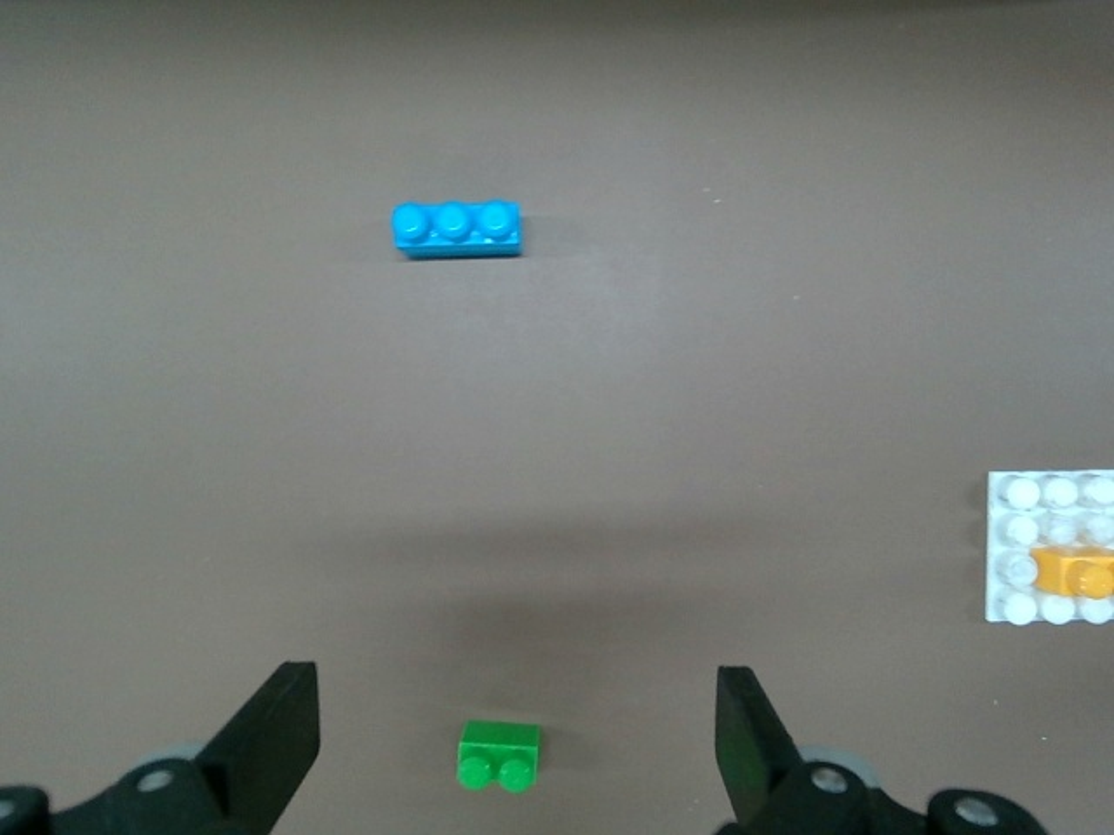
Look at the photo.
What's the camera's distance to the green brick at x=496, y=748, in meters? From the lens, the green brick at x=496, y=748 is about 0.532 m away.
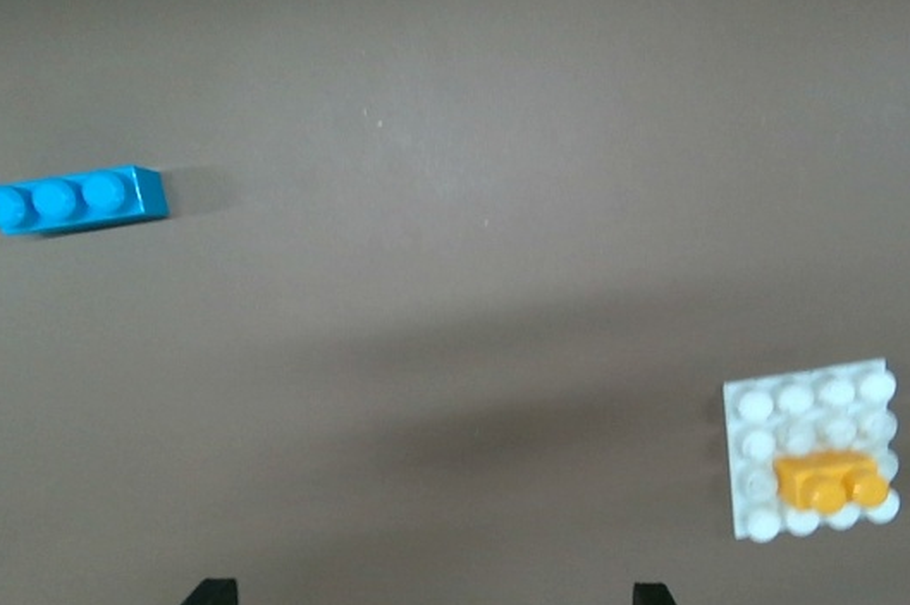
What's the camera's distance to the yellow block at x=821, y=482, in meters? From the lens, the yellow block at x=821, y=482 is about 0.478 m away.
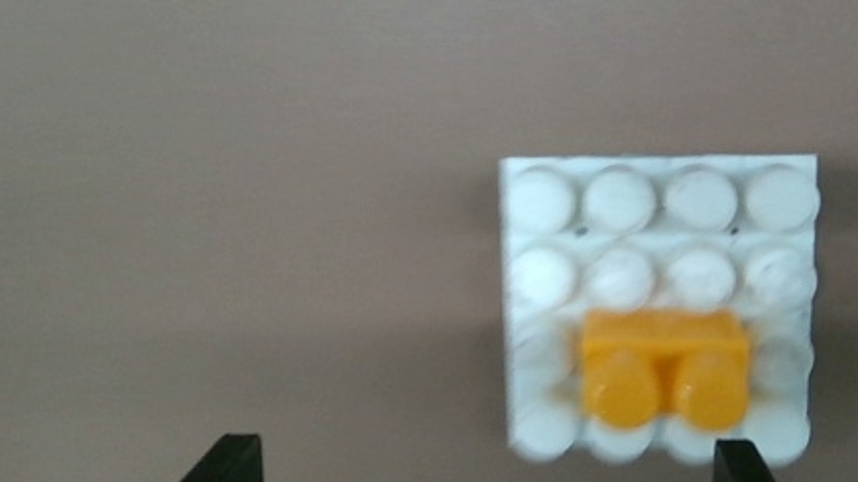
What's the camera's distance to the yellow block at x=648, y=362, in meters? From the lens, the yellow block at x=648, y=362 is about 0.279 m away.
